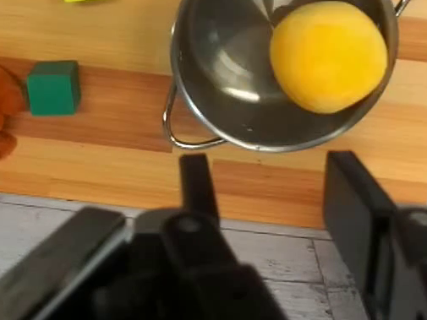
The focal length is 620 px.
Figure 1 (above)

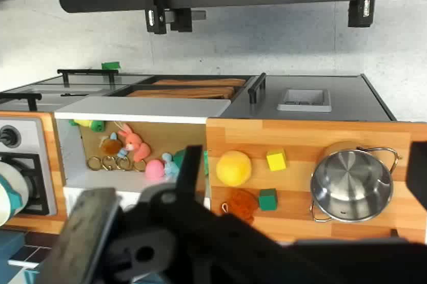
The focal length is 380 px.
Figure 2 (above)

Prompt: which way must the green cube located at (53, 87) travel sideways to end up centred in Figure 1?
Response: Right.

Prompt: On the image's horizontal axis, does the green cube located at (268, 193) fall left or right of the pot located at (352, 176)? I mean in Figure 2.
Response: Left.

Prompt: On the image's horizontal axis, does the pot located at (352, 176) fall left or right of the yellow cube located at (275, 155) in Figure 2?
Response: Right.

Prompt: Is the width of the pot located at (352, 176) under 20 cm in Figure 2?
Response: Yes.

